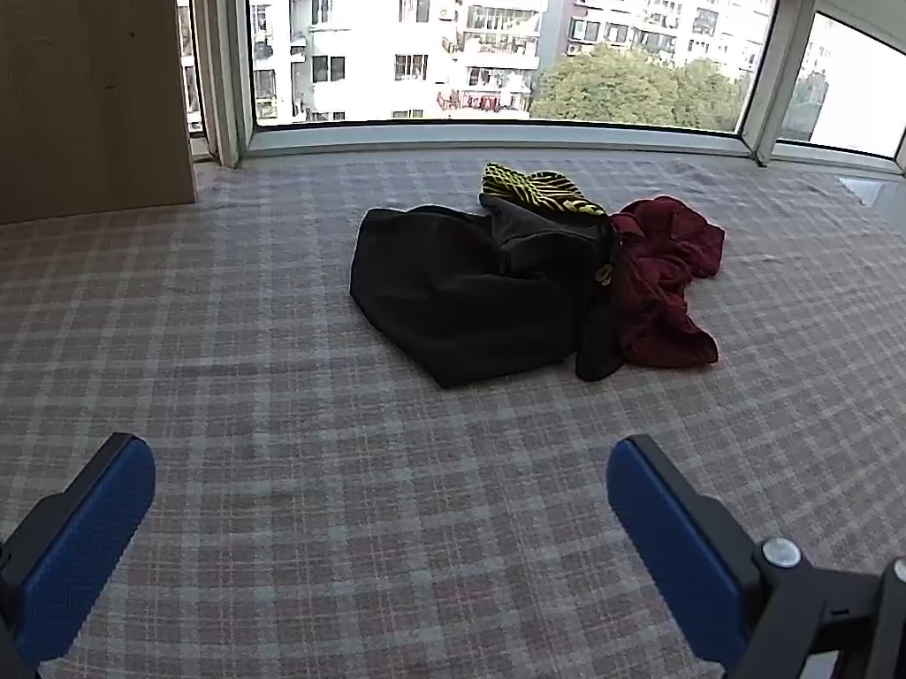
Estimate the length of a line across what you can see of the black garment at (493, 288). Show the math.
True span ≈ 23.4 cm
Endpoints: (352, 295), (609, 283)
Span in pixels = √((609 - 352)² + (295 - 283)²) = 257 px
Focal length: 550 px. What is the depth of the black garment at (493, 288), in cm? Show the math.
Distance = focal length · true span / span in pixels = 550 · 23.4 / 257 = 50.1 cm
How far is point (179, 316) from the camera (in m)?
0.472
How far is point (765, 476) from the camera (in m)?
0.345
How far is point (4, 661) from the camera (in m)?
0.042
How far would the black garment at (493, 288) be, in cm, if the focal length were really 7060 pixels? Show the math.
Distance = focal length · true span / span in pixels = 7060 · 23.4 / 257 = 642.8 cm
